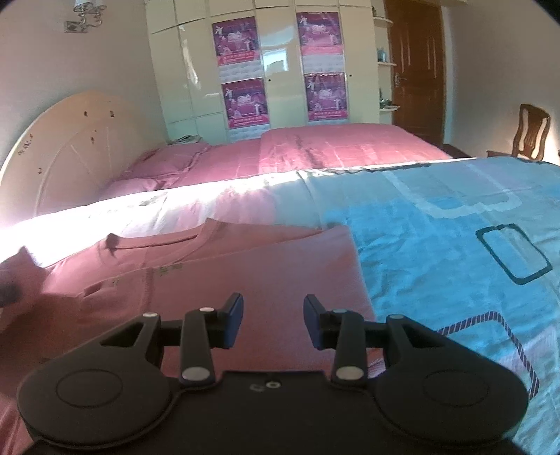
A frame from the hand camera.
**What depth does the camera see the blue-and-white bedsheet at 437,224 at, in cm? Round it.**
~34cm

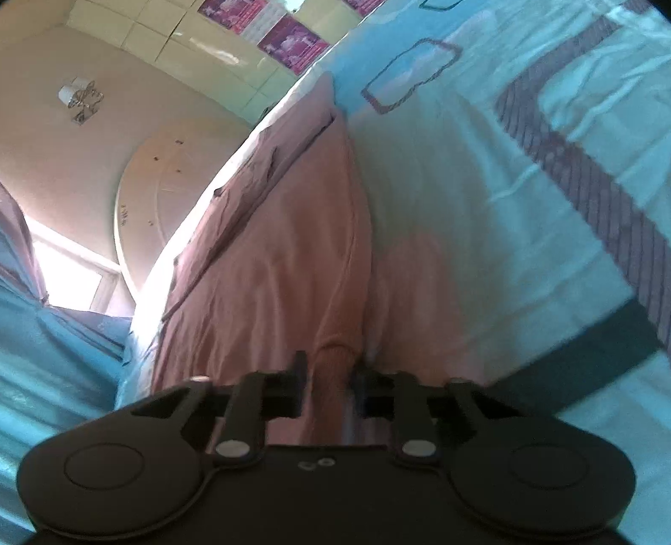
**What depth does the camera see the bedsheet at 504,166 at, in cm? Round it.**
~15cm

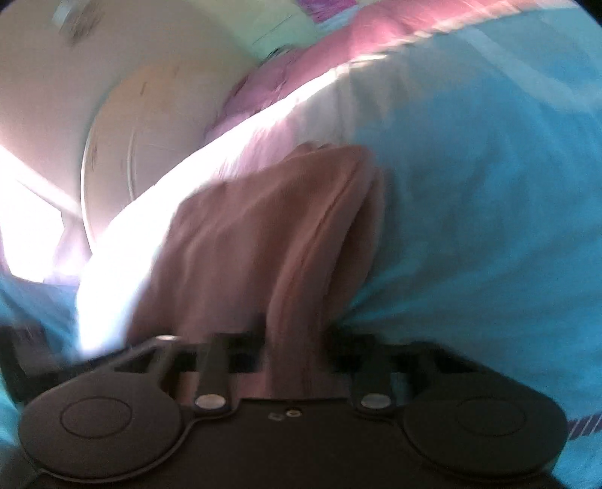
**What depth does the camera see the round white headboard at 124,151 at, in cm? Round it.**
~103cm

